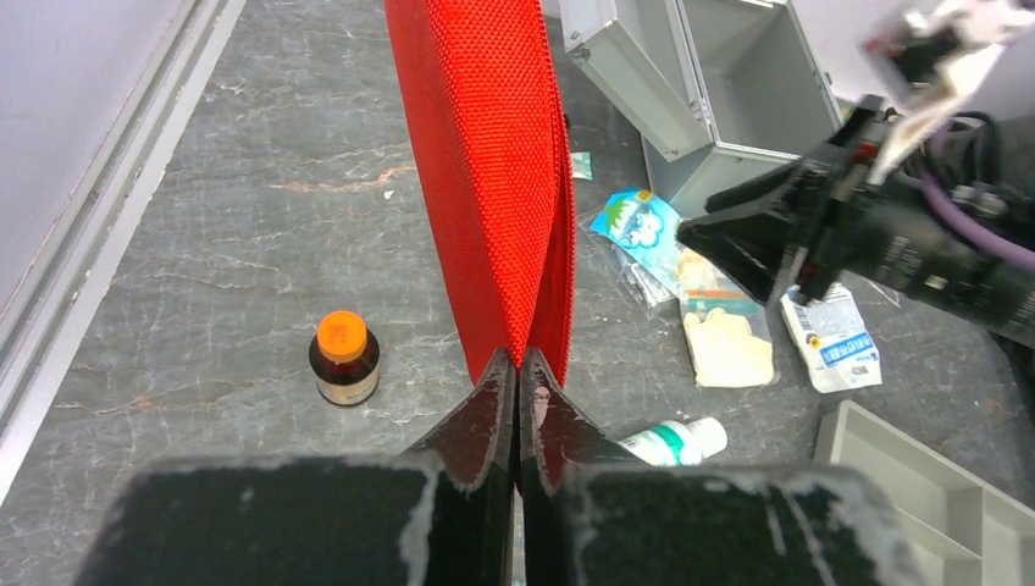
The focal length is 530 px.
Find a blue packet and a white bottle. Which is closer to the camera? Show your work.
Blue packet: pixel (637, 220), depth ≈ 50.9 cm
White bottle: pixel (674, 444), depth ≈ 39.8 cm
Depths: 39.8 < 50.9
Closer to the camera: white bottle
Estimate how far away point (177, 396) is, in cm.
36.9
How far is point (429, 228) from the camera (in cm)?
48.0
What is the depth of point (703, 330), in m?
0.495
